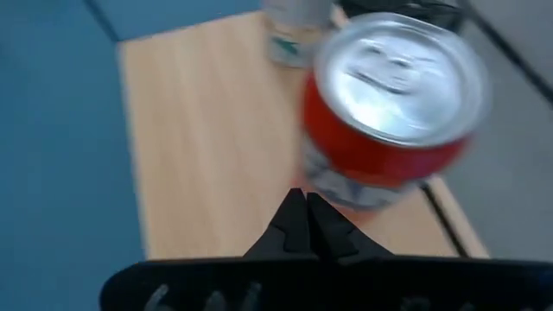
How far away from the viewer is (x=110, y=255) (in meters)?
0.23

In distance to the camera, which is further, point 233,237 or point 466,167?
point 466,167

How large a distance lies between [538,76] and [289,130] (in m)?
1.60

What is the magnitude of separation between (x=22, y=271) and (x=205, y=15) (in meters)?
0.32

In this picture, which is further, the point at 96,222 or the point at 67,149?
the point at 67,149

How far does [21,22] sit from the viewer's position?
1.109 feet

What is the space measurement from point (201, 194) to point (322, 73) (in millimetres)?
130

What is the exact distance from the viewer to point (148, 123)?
22.4 centimetres

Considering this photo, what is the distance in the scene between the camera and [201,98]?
9.25 inches

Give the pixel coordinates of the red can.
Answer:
(389, 104)

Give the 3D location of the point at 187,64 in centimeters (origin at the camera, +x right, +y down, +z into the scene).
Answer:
(-8.3, -8.3, 25.0)

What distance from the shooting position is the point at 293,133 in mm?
221

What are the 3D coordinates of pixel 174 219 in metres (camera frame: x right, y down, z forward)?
(-0.073, 0.043, 0.192)

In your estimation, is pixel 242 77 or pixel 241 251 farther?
pixel 242 77

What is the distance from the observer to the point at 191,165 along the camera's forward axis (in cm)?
20.9

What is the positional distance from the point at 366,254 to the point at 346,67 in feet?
0.24

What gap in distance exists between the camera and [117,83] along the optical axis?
0.30 meters

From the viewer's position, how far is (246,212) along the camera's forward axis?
195 mm
